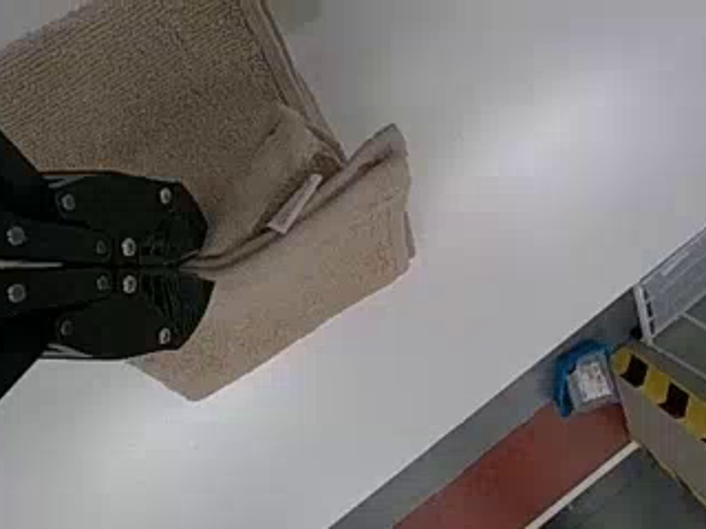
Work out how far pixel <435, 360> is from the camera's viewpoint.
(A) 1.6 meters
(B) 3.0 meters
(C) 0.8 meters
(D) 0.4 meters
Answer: (D)
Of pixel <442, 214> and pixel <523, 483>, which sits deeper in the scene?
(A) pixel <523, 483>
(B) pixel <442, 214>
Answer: (A)
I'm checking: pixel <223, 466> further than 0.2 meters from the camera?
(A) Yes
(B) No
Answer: (A)
